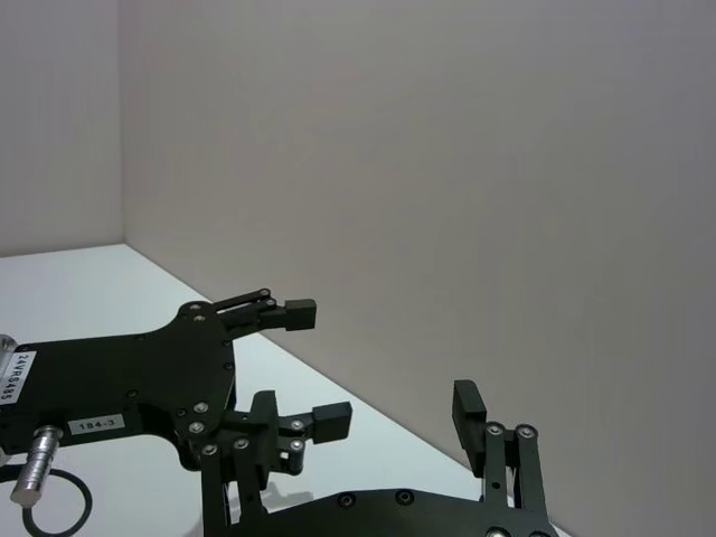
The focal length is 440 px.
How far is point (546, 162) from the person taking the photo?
325 millimetres

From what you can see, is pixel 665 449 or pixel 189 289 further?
pixel 189 289

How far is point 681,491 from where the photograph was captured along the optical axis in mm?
308

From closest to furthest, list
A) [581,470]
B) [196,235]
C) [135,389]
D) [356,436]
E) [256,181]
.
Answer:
1. [135,389]
2. [581,470]
3. [356,436]
4. [256,181]
5. [196,235]

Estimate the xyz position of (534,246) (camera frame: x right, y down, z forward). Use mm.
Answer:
(140, -17, 343)

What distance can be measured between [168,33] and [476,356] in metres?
0.603

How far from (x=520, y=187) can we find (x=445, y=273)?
0.101 m

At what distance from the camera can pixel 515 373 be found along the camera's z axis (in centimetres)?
37.4

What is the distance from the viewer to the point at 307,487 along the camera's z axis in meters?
0.379

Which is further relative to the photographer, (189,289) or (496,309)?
(189,289)

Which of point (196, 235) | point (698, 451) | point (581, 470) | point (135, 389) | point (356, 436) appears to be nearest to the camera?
point (135, 389)

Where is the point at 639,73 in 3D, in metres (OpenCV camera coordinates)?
(0.182, -0.125, 0.278)

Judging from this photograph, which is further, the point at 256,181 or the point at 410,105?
the point at 256,181

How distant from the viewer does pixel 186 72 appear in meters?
0.611

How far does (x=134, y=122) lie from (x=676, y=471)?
0.831 metres

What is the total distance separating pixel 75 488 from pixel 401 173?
1.249ft

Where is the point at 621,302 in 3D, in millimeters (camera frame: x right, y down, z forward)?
(189, 24, 310)

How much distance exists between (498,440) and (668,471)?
0.837ft

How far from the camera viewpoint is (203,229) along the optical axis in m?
0.658

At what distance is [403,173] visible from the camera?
409mm

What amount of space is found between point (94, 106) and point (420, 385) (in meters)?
0.696

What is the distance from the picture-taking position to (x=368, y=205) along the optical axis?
1.456ft

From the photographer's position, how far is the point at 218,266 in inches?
25.49
